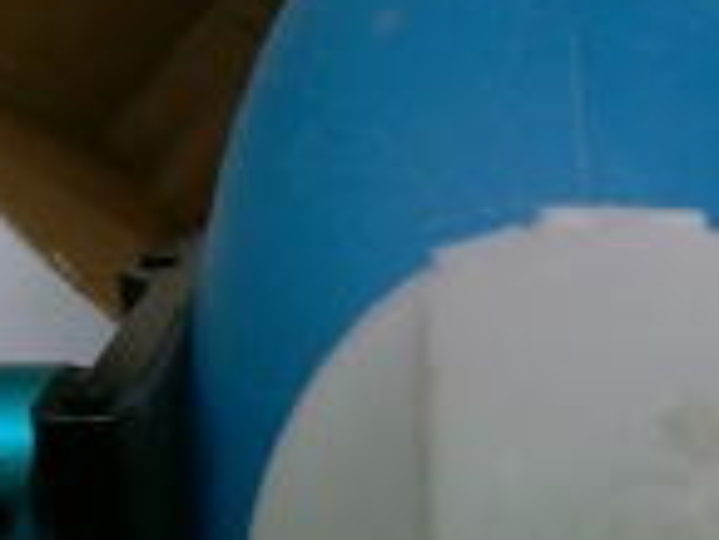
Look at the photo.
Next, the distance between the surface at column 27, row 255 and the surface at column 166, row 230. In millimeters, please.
85 mm.

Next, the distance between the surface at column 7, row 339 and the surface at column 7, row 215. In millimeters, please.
195 mm.

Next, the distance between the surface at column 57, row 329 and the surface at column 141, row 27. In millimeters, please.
127 mm.

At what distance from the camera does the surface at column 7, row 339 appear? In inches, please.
17.0 in.

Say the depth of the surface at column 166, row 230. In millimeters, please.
376 mm.

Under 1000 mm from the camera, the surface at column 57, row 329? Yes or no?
Yes.

